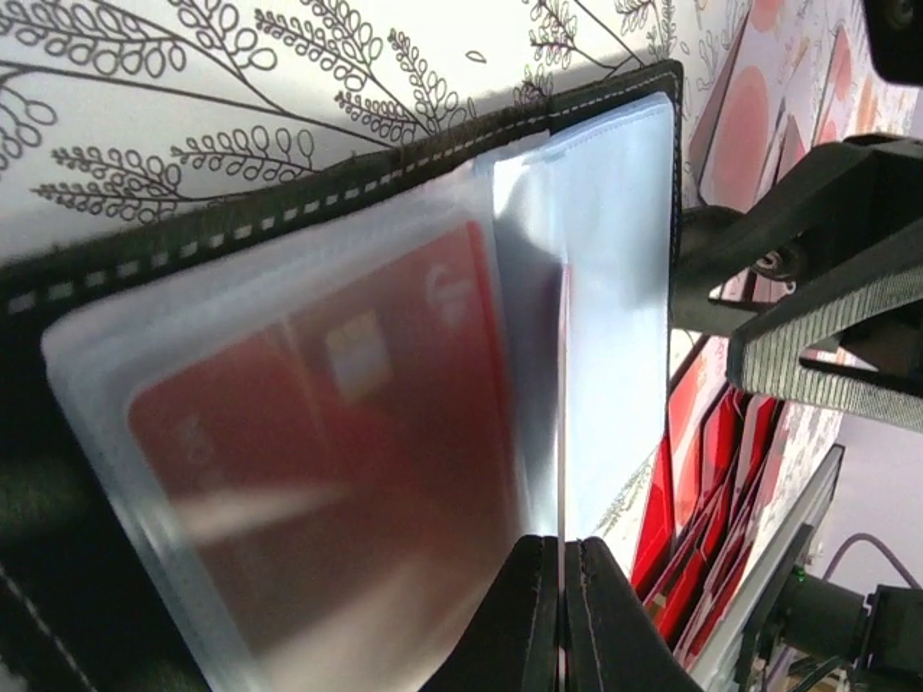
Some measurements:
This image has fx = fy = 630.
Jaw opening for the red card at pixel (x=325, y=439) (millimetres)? 53 mm
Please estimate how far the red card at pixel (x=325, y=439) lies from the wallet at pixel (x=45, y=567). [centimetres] 3 cm
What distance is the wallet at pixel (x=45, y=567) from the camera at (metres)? 0.06 m
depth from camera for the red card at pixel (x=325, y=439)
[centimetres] 8 cm
